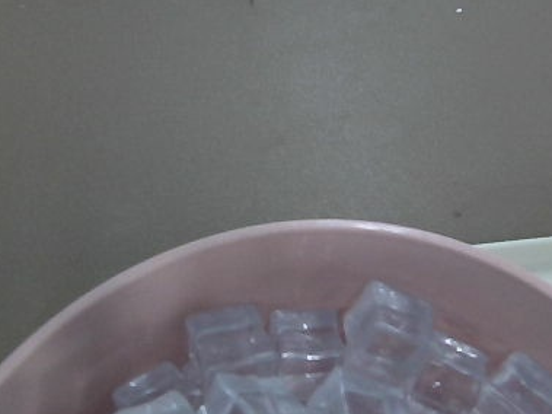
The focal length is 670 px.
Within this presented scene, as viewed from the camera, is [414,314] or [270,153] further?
[270,153]

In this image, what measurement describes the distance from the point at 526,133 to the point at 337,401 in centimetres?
18.7

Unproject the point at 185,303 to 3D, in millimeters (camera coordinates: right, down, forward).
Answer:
(-27, 29, 203)

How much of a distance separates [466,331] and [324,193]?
11.9 cm

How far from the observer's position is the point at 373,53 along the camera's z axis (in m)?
0.344

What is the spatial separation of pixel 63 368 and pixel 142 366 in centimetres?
2.5

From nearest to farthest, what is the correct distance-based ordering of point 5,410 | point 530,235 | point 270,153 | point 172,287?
point 5,410 → point 172,287 → point 530,235 → point 270,153

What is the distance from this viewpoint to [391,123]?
1.060ft

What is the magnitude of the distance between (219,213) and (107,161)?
0.059 m

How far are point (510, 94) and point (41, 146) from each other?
0.226 metres

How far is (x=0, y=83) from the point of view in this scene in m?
0.339

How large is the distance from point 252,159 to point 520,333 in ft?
0.522

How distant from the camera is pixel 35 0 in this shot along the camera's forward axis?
36.4 centimetres

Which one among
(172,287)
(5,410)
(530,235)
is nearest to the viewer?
(5,410)

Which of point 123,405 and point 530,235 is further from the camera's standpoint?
point 530,235

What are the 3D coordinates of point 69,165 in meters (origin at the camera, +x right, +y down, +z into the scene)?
(-0.093, -0.019, 0.316)

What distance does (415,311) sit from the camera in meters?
0.202

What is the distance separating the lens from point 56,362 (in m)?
0.185

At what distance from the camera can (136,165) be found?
0.316 m

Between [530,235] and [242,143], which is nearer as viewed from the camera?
[530,235]

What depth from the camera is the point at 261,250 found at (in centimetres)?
20.0

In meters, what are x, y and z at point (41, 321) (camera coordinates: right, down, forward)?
(-0.094, 0.046, 0.282)

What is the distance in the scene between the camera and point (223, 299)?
0.678 feet
